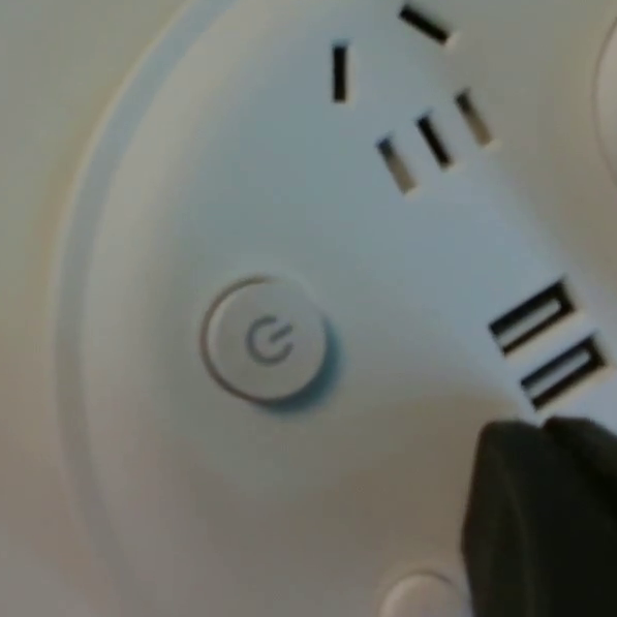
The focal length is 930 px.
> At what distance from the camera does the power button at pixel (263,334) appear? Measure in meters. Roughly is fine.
That's 0.11 m.
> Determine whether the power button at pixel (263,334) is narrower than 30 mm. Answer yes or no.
Yes.
